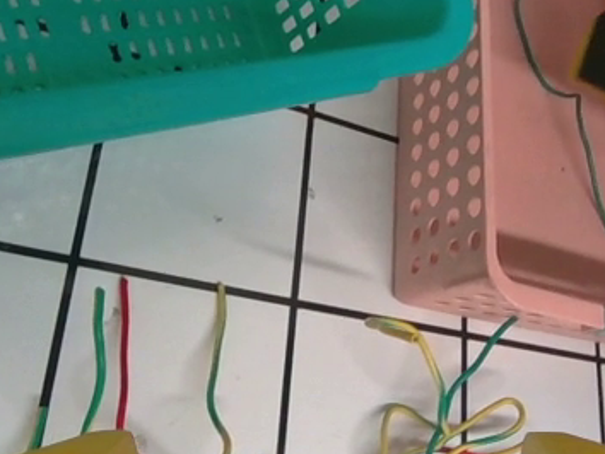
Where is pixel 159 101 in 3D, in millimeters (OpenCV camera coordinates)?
(-41, -36, 196)

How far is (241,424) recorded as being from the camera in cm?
28.9

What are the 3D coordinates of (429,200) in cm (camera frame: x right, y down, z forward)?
(6.0, -1.2, 31.6)

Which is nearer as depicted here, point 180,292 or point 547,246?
point 180,292

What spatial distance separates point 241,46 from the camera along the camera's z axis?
33.5 cm

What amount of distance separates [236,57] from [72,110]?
16.2 cm

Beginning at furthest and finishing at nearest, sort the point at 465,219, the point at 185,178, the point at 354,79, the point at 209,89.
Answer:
the point at 185,178, the point at 465,219, the point at 354,79, the point at 209,89

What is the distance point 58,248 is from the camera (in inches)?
10.84

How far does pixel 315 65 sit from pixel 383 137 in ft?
0.482

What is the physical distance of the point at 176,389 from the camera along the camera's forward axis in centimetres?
28.1

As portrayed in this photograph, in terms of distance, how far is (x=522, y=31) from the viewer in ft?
1.415

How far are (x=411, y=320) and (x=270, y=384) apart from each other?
84 millimetres

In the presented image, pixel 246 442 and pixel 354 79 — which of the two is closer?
pixel 354 79

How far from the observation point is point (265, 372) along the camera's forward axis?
0.985 feet

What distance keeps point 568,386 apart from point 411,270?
0.131 metres

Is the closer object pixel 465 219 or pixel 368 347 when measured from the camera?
pixel 465 219

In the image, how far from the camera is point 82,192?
285 mm

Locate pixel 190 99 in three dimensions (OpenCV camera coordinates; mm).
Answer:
(-33, -38, 200)

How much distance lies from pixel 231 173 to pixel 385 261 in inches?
3.57

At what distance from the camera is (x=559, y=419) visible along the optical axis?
14.50 inches

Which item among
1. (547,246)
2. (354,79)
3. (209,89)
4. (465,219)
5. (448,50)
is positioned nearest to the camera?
(209,89)

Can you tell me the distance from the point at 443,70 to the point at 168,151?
0.455 ft

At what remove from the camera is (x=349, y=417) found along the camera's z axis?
31.3 centimetres
